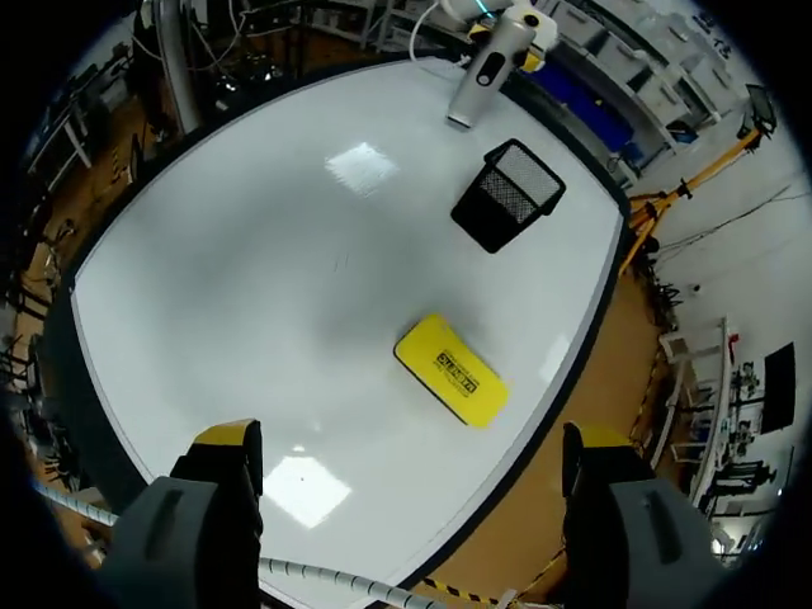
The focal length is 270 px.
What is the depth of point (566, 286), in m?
0.320
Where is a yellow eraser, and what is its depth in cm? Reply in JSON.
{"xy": [433, 352], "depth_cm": 22.5}
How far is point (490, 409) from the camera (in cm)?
22.3
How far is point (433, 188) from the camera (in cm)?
30.3
